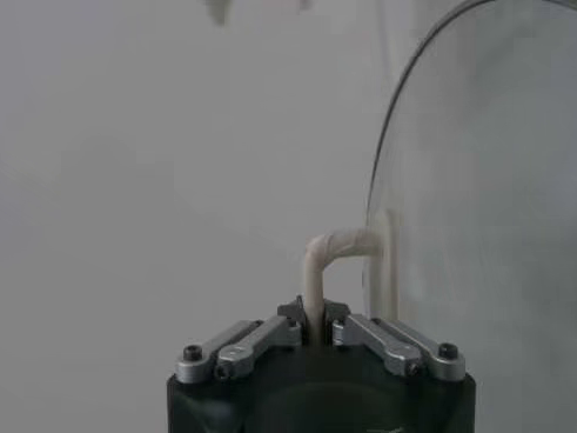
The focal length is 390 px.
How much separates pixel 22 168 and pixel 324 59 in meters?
0.475

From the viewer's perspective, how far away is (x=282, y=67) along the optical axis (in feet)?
1.893

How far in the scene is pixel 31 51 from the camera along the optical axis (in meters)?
0.575

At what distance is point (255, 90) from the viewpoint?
57.6 centimetres

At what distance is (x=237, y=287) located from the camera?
559 mm

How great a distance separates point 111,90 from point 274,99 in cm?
24.3

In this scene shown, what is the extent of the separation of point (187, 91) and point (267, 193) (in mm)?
193

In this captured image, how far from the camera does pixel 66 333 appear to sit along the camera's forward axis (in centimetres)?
55.0

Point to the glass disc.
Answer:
(522, 225)

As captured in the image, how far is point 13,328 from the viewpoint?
54.9 centimetres

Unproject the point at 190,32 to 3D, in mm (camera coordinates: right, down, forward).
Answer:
(-146, -275, 578)

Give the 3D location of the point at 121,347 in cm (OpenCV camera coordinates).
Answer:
(-23.9, 18.8, 55.0)

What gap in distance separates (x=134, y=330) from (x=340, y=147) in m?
0.398

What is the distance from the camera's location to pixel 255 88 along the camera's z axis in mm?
576

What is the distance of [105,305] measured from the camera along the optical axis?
1.816 feet
